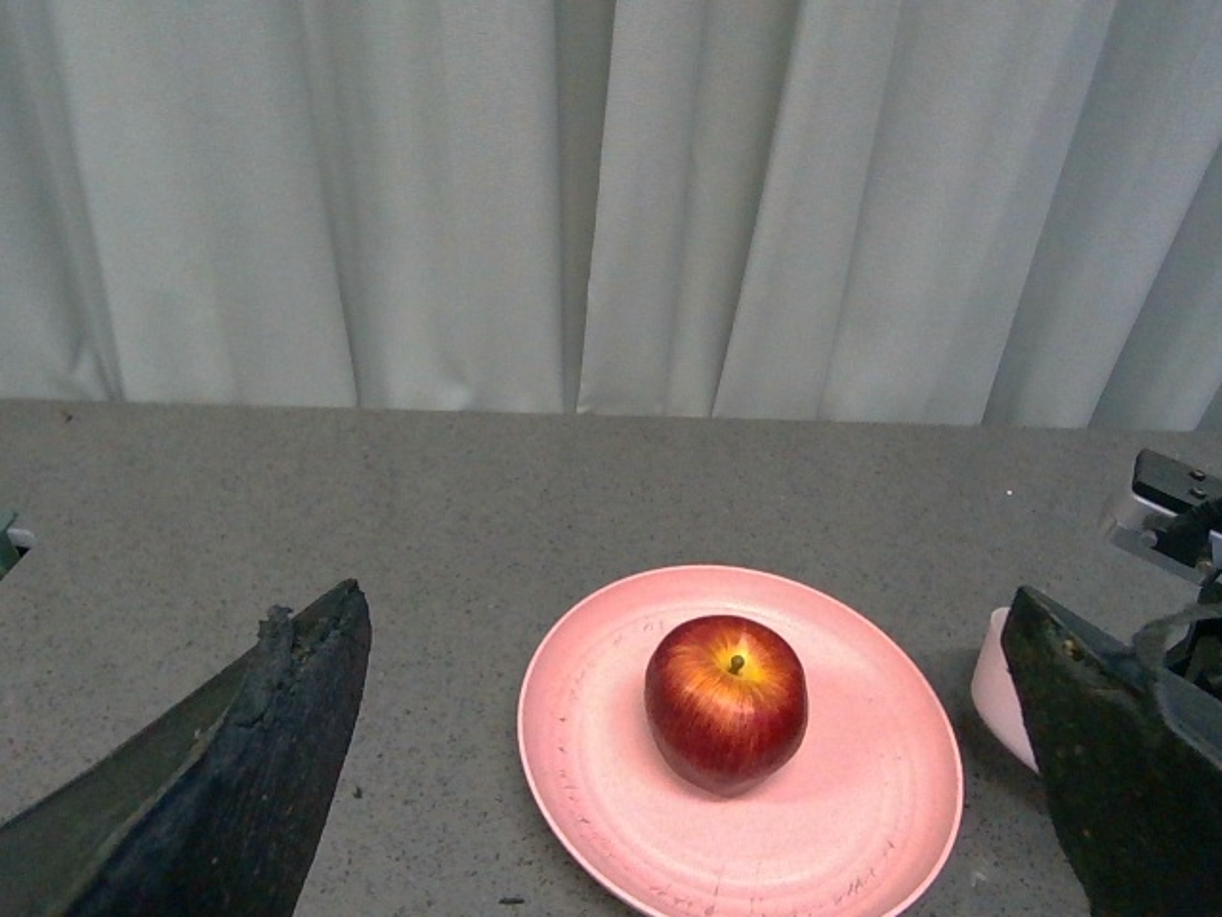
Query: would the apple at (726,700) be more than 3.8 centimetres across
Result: Yes.
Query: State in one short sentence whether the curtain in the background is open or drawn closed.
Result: The curtain is drawn closed.
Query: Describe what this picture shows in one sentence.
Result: A red apple sits on a pink plate on a speckled grey surface, with a pale curtain behind it and dark gripper fingers at the edges.
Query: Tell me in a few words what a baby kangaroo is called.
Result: A joey
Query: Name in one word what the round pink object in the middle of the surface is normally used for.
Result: Serving
